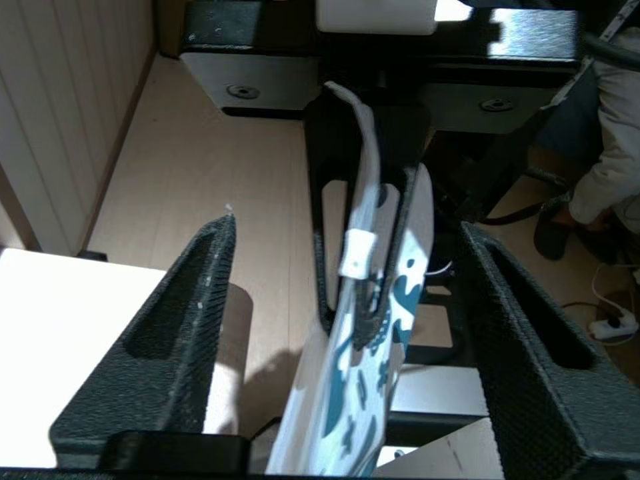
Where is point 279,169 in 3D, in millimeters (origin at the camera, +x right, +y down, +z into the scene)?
(-138, -239, 1489)

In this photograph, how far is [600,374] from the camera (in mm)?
74

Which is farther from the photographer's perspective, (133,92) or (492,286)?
(133,92)

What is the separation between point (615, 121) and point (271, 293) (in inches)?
40.54

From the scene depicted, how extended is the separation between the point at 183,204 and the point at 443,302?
0.986 metres

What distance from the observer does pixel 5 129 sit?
2.304 ft

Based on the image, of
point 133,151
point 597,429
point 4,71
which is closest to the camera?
point 597,429

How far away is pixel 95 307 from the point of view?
1.099ft

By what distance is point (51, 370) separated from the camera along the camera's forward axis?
30.1cm

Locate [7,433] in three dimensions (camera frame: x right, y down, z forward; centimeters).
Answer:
(-20.3, 12.6, 27.3)

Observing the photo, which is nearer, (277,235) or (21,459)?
(21,459)

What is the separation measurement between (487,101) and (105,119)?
4.254 feet

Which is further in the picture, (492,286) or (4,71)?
(4,71)

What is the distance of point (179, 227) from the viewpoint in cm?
126.2

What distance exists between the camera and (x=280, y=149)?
154.7 cm

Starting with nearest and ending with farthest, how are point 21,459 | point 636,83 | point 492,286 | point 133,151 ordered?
point 492,286 → point 21,459 → point 636,83 → point 133,151

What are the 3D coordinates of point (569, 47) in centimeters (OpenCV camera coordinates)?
(7.3, -5.6, 12.8)

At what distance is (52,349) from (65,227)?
0.822 m

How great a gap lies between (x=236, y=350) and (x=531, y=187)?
1561 millimetres

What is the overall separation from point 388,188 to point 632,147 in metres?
1.280

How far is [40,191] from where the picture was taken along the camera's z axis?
2.827ft

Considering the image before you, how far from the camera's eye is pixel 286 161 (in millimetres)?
1517

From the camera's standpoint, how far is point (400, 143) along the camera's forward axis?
13.4cm
